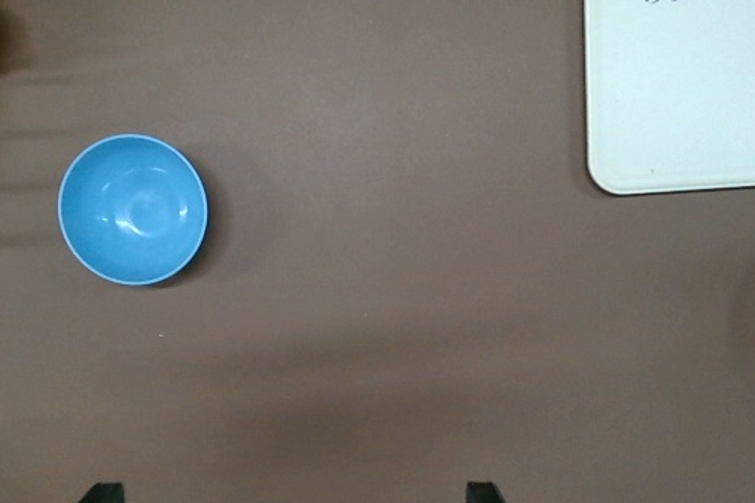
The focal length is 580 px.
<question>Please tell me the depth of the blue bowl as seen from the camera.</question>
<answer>approx. 548 mm</answer>
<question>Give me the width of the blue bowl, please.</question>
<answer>approx. 134 mm</answer>
